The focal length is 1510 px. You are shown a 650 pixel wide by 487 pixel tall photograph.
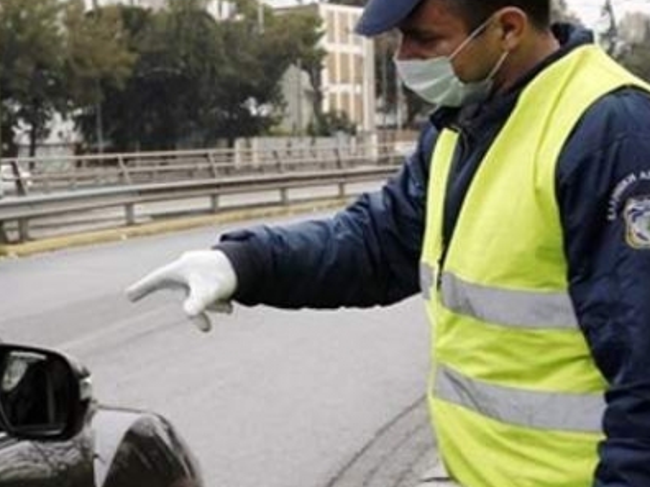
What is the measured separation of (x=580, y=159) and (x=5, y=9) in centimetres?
6041

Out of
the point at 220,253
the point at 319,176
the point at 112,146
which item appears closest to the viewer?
the point at 220,253

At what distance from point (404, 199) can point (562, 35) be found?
0.57m

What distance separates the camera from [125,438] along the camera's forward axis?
321cm

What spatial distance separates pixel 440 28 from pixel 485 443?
714mm

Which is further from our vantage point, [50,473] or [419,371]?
[419,371]

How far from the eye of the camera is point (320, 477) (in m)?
7.20

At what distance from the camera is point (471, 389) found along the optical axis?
2605 mm

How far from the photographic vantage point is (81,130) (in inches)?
2768

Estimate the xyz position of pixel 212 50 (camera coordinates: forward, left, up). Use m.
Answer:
(71.13, 5.27, 9.06)

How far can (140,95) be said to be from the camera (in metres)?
70.9

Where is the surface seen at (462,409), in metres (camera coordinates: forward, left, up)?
(2.66, -0.24, -0.29)

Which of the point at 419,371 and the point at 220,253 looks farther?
the point at 419,371

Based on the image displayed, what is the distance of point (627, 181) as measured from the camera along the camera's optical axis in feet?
7.60

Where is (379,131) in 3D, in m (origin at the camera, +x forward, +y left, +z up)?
(80.44, -2.83, 5.83)

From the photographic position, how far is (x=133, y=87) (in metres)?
70.7

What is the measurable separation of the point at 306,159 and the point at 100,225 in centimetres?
2305

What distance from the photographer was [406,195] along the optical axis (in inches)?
125

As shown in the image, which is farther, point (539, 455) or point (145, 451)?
point (145, 451)

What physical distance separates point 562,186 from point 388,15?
0.47 m

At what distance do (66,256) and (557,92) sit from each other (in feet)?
58.5

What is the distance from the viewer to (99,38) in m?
65.0

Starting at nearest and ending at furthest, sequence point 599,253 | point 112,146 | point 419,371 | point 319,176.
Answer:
1. point 599,253
2. point 419,371
3. point 319,176
4. point 112,146
